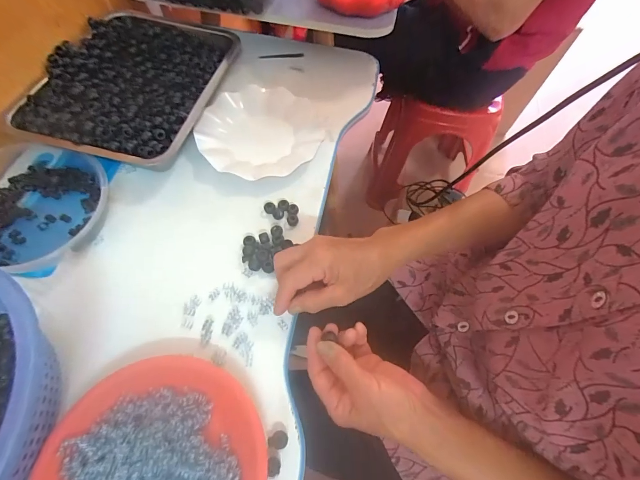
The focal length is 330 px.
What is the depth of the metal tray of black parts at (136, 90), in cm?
51.1
